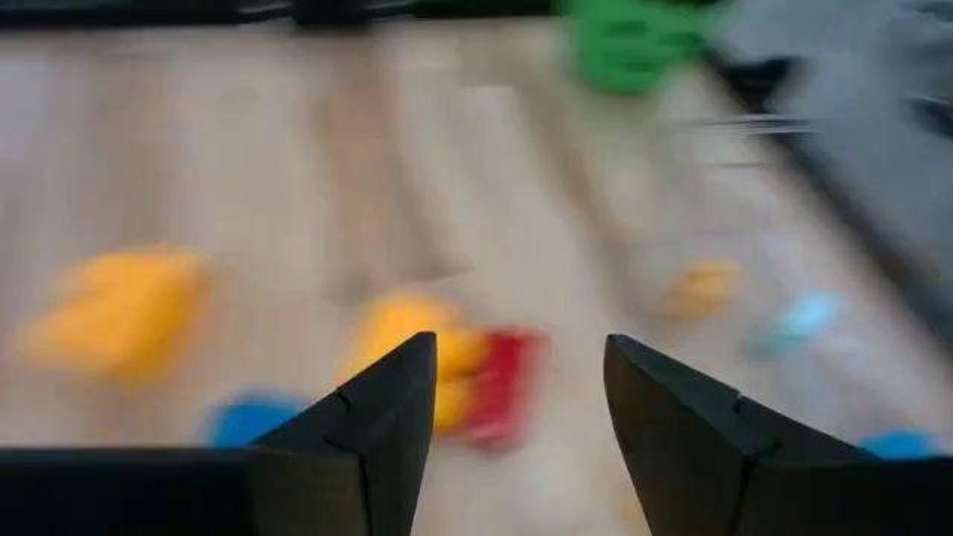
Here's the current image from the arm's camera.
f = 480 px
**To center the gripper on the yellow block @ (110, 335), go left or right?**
left

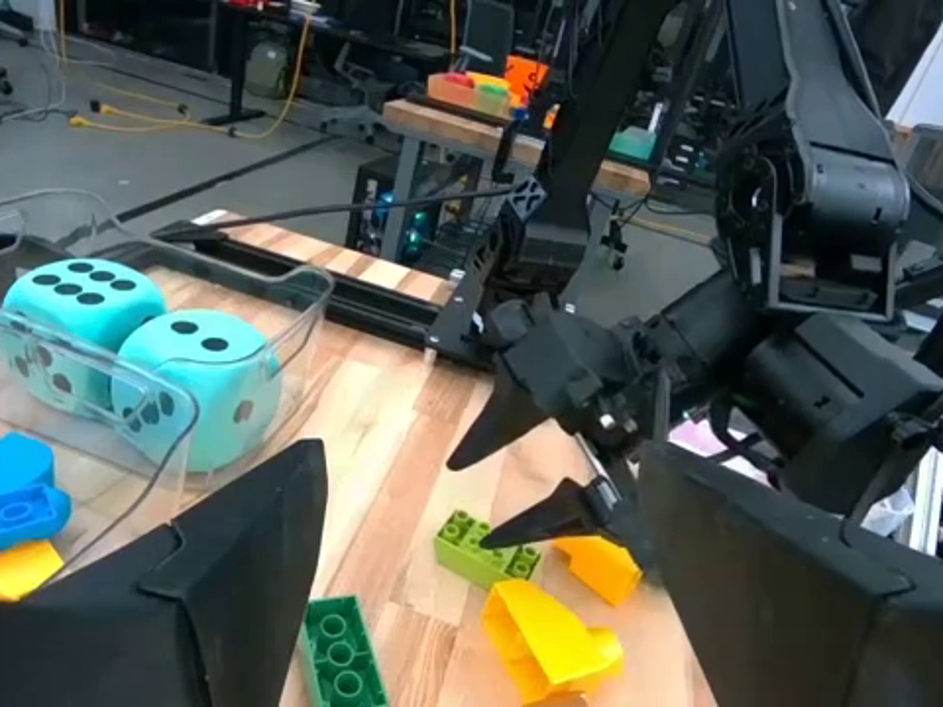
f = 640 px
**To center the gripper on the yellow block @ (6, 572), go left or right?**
left

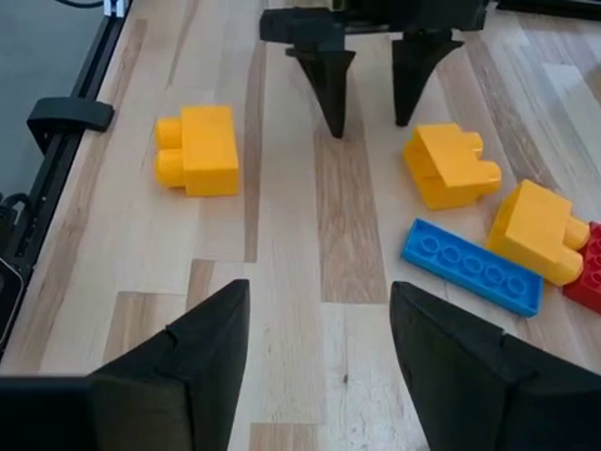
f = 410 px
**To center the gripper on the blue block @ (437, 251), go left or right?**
right

